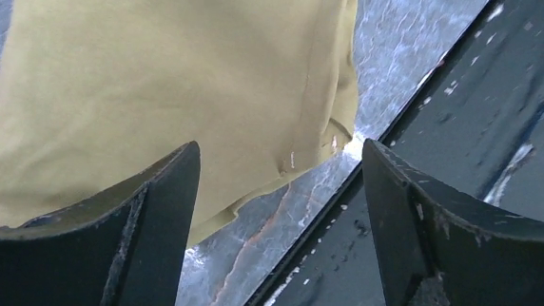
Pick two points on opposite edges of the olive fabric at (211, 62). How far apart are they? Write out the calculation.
Actual size ≈ 17.2 cm
Edges: (4, 48), (355, 73)
Size in the image = √((355 − 4)² + (73 − 48)²) = 352 px
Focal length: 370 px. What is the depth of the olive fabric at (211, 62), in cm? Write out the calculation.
Depth = focal length × actual size / size in the image = 370 × 17.2 / 352 = 18.1 cm
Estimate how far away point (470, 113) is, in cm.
21.4
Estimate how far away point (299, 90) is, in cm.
19.6
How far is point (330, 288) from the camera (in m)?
0.19
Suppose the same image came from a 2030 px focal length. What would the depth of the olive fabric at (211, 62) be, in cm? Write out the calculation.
Depth = focal length × actual size / size in the image = 2030 × 17.2 / 352 = 99.2 cm
